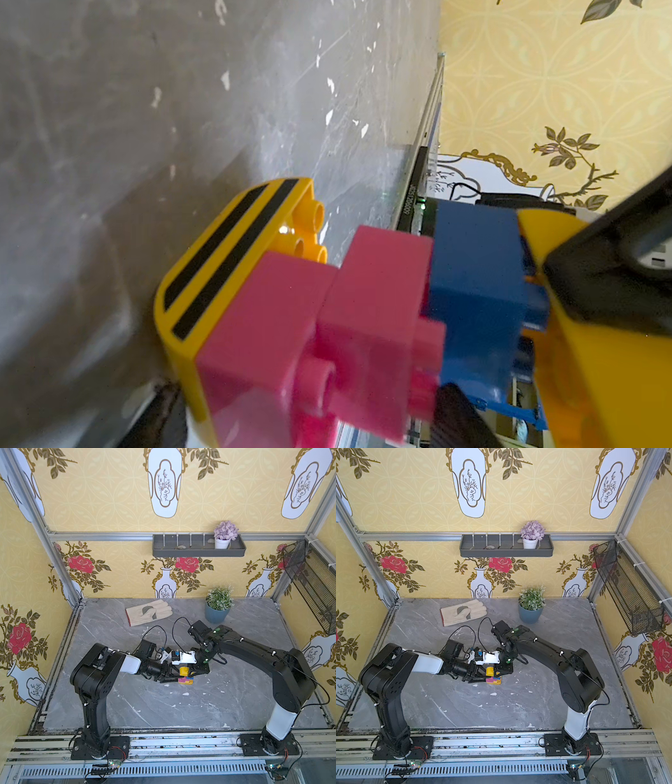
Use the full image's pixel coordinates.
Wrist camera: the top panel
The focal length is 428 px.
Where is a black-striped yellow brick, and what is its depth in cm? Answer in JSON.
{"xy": [212, 274], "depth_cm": 9.7}
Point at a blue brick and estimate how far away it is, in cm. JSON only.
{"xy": [472, 284], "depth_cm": 9.1}
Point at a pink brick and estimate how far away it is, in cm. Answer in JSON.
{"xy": [259, 359], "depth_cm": 8.0}
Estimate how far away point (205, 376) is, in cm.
8.3
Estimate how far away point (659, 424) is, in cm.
7.8
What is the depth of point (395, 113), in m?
0.346
